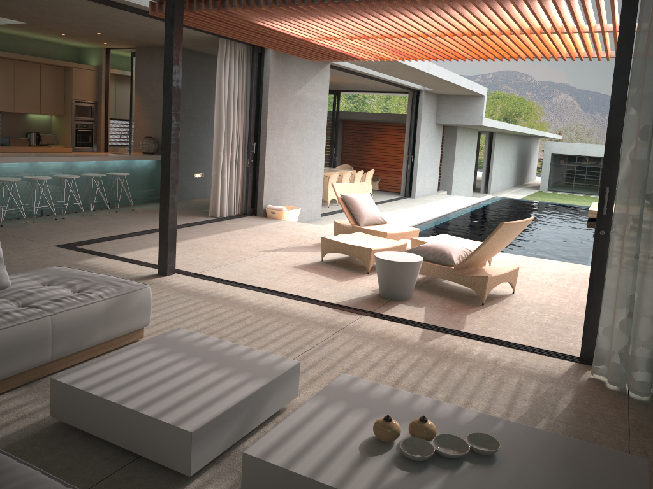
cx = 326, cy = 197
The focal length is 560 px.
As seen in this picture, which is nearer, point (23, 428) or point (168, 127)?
point (23, 428)

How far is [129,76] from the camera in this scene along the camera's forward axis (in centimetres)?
1239

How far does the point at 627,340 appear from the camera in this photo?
3.60 metres

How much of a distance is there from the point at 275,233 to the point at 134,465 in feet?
19.5

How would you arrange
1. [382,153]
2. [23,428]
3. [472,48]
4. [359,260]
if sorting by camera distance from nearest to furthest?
1. [23,428]
2. [359,260]
3. [472,48]
4. [382,153]

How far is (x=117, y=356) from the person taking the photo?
3070mm

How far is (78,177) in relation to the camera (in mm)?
8574

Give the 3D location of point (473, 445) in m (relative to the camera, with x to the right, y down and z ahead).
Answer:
(0.62, 1.05, 2.39)

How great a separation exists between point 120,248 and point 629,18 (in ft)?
18.8

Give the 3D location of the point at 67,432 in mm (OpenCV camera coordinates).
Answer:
(-1265, 1148, 2751)

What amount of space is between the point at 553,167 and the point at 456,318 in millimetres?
29019

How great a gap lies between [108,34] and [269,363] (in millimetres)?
8227

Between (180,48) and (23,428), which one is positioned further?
(180,48)

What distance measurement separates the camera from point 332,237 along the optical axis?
6826 mm

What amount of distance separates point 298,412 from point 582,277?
17.4ft

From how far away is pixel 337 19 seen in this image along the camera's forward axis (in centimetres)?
630

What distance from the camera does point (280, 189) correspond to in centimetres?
1033

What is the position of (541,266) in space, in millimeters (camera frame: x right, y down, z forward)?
(2777, 894, 7272)

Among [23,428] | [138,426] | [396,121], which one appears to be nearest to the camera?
[138,426]

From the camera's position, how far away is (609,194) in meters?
3.93

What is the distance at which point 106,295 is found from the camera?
3631 millimetres

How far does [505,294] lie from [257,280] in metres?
2.55

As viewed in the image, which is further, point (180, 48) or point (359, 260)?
point (359, 260)
